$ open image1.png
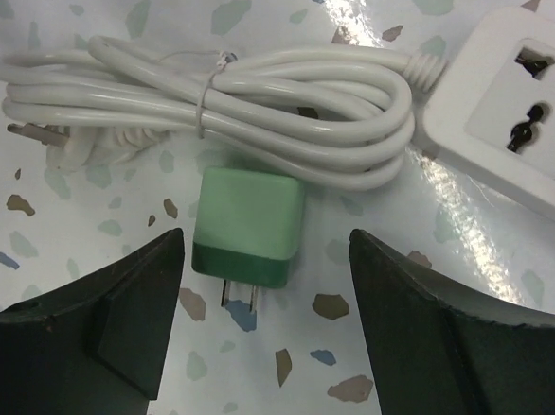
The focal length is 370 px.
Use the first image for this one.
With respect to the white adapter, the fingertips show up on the left side of the frame.
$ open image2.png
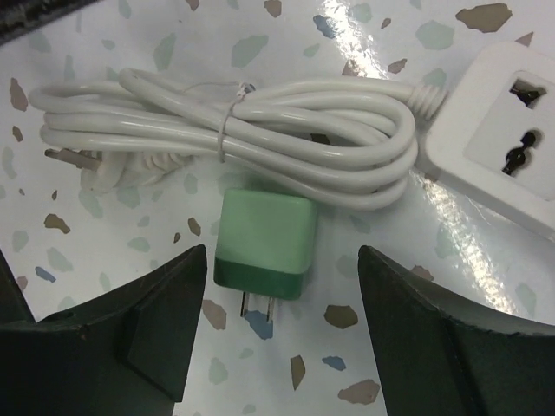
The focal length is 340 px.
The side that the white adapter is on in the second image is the right.
